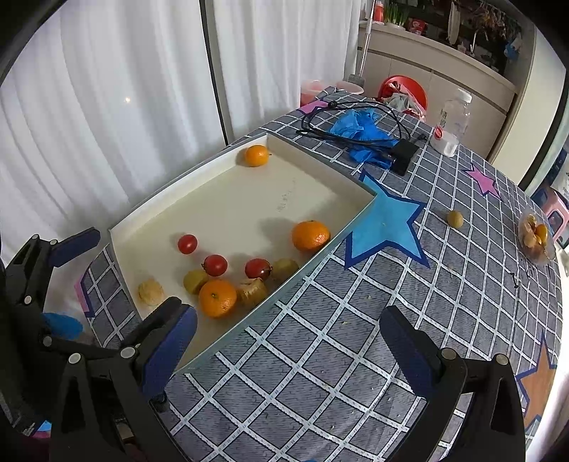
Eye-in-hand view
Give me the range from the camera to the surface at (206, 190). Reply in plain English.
About 292 mm.
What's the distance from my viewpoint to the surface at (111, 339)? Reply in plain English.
Somewhere near 173 mm.
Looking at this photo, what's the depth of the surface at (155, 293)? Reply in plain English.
Depth: 191 mm.
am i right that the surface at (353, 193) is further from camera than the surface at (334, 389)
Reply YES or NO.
YES.
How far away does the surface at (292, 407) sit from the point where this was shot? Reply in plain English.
Looks like 153 mm.
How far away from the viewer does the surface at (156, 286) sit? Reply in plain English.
194 mm, roughly.
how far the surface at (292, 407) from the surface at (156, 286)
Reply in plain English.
About 176 mm apart.
